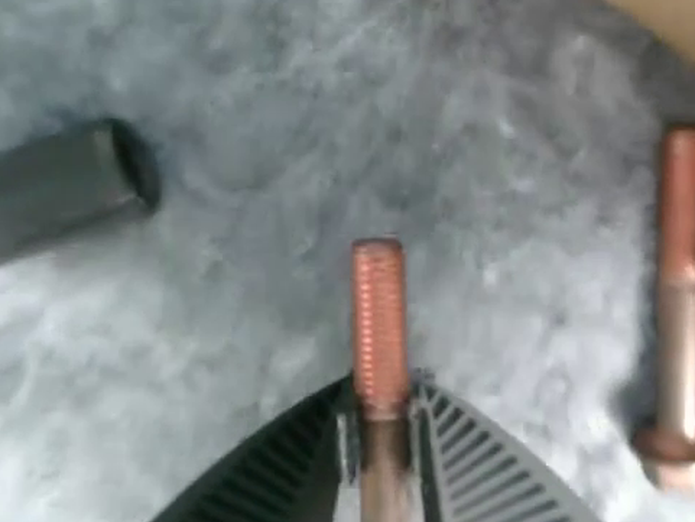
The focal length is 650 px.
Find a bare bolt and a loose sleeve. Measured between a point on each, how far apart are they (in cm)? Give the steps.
Bare bolt: at (380, 297), depth ≈ 11.6 cm
Loose sleeve: at (45, 193), depth ≈ 10.8 cm
Offset in the image plane ≈ 5.8 cm
Depth offset = 11.6 - 10.8 = 0.8 cm
Total distance = √(offset in the image plane² + depth offset²) = √(5.8² + 0.8²) = 5.9 cm
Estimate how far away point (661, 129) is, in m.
0.12
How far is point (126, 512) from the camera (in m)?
0.14
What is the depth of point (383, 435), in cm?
12.2
